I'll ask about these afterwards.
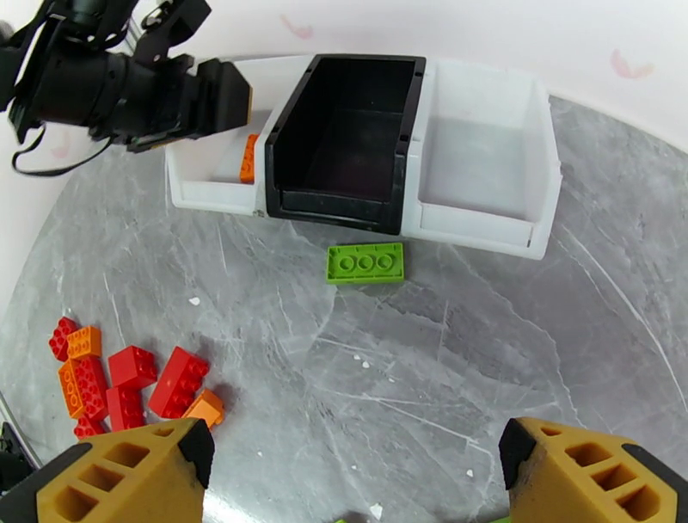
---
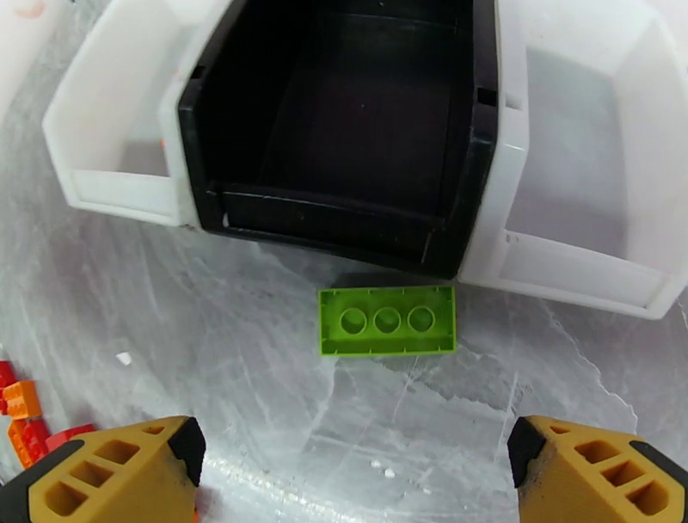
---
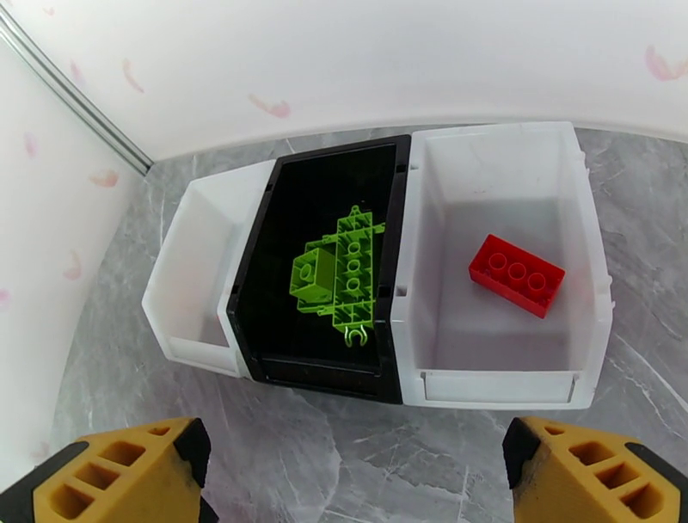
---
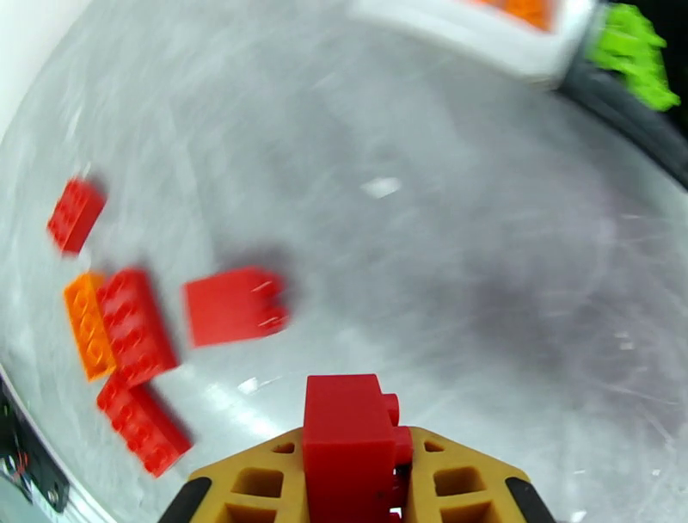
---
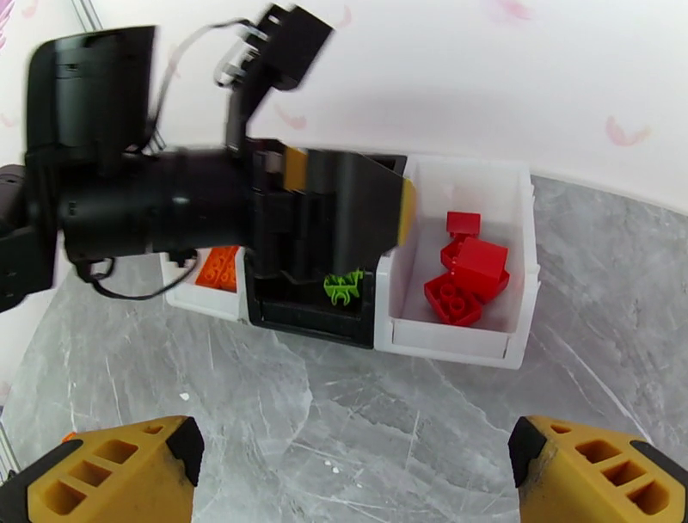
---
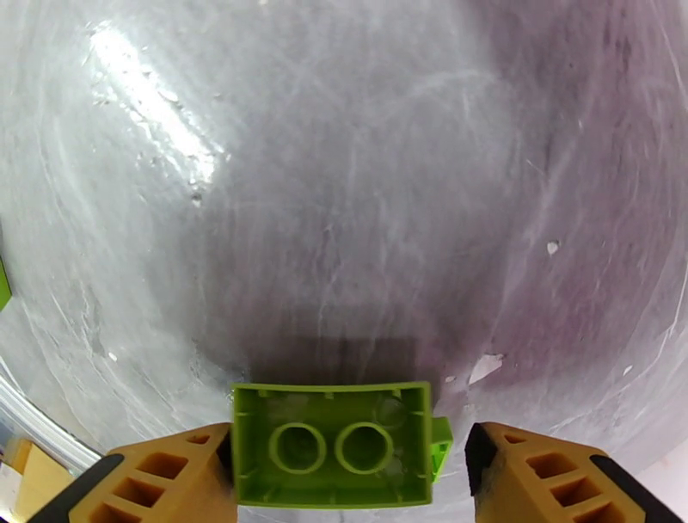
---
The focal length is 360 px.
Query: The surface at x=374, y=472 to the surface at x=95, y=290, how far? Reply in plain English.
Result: Around 0.08 m.
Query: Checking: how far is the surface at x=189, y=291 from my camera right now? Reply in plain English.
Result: Maybe 0.08 m.
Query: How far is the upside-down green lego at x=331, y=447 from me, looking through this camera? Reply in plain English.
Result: Depth: 0.08 m.
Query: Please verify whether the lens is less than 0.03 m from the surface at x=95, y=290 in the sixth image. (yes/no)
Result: No
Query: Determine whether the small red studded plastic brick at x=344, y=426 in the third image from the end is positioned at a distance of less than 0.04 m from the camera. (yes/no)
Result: No
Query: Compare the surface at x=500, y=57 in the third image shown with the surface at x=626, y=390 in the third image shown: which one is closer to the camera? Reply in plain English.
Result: It's the surface at x=626, y=390 in the third image shown.
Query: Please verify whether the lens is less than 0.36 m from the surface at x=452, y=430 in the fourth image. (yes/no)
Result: Yes
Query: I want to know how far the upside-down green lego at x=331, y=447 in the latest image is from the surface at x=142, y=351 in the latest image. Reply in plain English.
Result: I get 0.06 m.
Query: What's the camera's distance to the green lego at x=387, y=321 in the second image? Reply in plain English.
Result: Roughly 0.17 m from the viewpoint.
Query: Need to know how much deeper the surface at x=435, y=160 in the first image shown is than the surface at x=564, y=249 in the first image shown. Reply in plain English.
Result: Around 0.06 m deeper.
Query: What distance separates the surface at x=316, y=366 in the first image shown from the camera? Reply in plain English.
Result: The depth is 0.28 m.
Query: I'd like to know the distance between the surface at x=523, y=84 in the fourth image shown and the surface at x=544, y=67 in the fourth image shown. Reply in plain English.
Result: Best guess: 0.04 m.
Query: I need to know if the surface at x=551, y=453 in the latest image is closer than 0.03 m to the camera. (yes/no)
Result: No
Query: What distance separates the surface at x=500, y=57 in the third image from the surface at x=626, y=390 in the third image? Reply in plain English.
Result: Looks like 0.30 m.
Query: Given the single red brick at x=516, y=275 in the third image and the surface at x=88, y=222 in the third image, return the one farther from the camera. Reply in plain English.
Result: The surface at x=88, y=222 in the third image sits farther back.
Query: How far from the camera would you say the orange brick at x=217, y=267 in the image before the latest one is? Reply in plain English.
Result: I'd estimate 0.40 m.
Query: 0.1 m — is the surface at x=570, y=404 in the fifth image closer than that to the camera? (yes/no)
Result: No
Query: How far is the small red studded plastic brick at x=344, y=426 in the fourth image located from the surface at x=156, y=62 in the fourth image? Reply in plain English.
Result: About 0.28 m apart.
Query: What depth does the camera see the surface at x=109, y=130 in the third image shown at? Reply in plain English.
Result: Somewhere near 0.57 m.
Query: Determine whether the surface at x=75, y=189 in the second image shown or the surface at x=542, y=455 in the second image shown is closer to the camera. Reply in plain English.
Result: It's the surface at x=542, y=455 in the second image shown.
